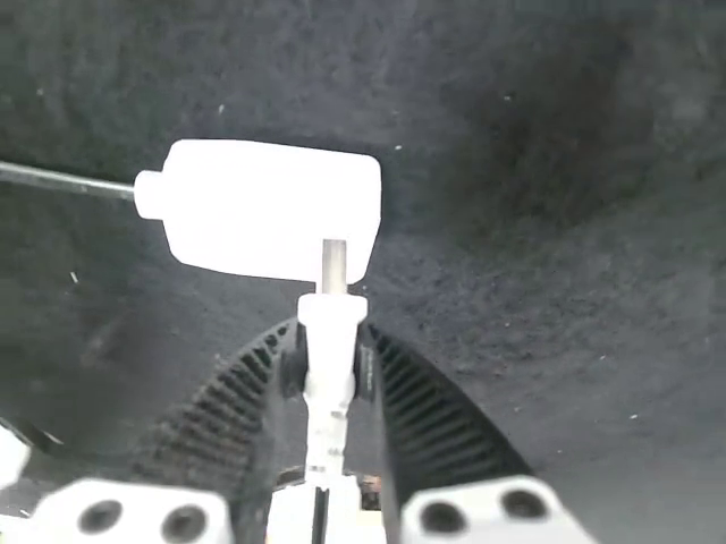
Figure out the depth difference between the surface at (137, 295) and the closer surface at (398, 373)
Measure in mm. 53
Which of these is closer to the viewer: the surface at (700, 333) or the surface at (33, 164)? surface at (33, 164)
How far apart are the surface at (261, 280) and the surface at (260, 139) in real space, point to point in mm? 50
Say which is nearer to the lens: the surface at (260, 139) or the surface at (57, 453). surface at (260, 139)
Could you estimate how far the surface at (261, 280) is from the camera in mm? 154
